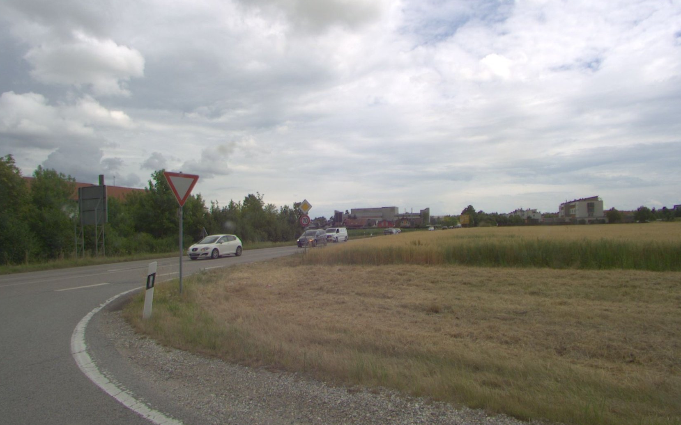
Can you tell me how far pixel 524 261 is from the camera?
1560 cm

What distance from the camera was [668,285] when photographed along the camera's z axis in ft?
34.5

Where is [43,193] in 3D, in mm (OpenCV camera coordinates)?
(-24449, -1489, 32242)

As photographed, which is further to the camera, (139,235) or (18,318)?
(139,235)

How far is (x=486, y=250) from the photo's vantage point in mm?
16215

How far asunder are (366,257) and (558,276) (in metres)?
7.45

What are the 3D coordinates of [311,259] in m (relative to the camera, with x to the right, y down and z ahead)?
(-1.31, 2.08, 18.32)

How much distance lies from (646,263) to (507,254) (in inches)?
174

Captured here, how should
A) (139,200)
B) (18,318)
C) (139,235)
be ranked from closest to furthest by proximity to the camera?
(18,318) < (139,235) < (139,200)

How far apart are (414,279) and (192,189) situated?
7.00 meters

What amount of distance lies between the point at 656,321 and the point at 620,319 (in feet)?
1.80

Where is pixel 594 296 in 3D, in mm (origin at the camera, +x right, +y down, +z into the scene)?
(5838, 1873, 9471)

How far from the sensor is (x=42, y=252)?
27.7 m

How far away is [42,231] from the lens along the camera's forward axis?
28208 mm

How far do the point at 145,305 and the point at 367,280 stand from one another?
6221 millimetres

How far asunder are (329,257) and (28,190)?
925 inches

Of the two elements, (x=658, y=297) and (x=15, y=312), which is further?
(x=658, y=297)

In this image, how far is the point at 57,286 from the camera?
11208 mm

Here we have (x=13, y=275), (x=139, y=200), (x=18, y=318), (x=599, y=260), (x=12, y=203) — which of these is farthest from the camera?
(x=139, y=200)

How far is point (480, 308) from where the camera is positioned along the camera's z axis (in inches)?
314

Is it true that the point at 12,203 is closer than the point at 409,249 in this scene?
No

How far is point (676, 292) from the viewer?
9753 mm

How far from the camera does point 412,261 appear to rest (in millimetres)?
16520
